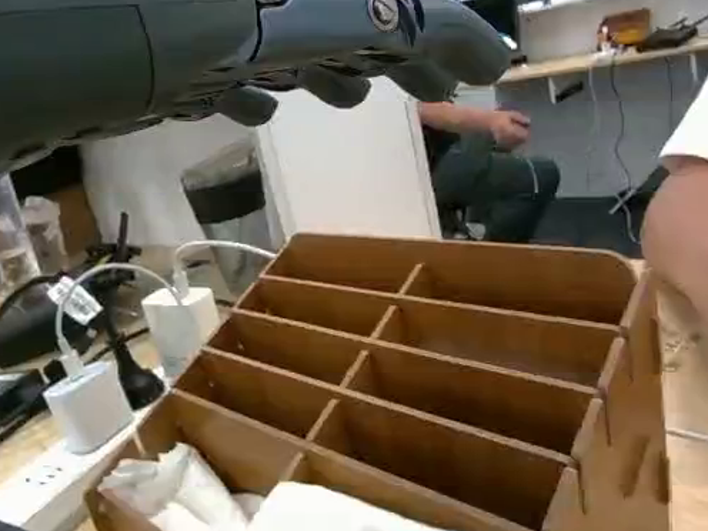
**Question:** What distance is point (x=333, y=246) from the camera at? Roughly is fine.
**Answer:** about 30 cm

**Question:** Next: point (x=197, y=467) or point (x=110, y=434), which is closer to the camera?
**Answer:** point (x=197, y=467)

**Question:** how much farther is point (x=528, y=357) compared to point (x=570, y=403)
Roughly is fine.
**Answer:** about 3 cm

**Question:** I want to know how far point (x=333, y=246) is from point (x=557, y=354). Roughly is fine.
**Answer:** about 12 cm

**Question:** Checking: how far is point (x=197, y=467) from point (x=560, y=271)? Roughly is fine.
**Answer:** about 17 cm

